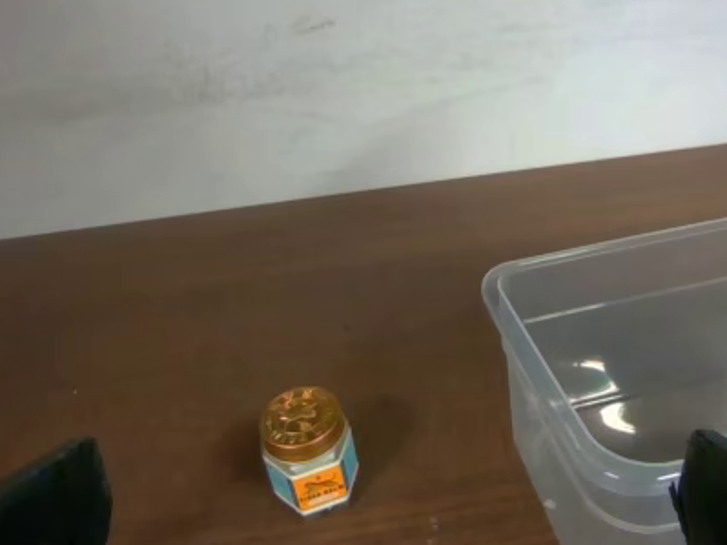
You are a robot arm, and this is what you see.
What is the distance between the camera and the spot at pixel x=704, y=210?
0.490 m
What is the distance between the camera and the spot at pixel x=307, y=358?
0.403 m
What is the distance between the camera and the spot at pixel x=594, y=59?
0.564 m
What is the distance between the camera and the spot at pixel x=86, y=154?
0.606 m
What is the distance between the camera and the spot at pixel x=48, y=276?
0.562 m
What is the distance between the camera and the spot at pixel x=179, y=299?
0.493 m
